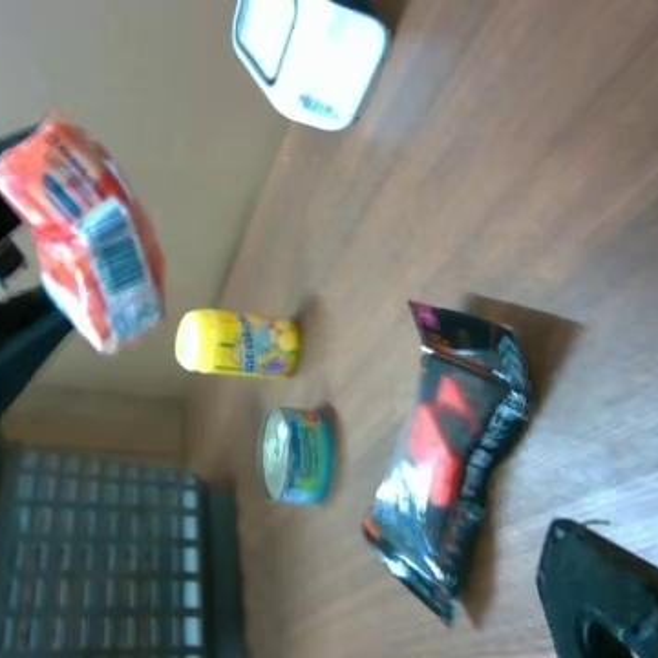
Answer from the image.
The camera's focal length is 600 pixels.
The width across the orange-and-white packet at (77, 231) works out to 3.3 centimeters.
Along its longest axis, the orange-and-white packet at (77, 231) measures 6.5 centimeters.
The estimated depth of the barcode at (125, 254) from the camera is 17.6 centimeters.
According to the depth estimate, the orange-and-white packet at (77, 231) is 16.8 centimeters from the camera.
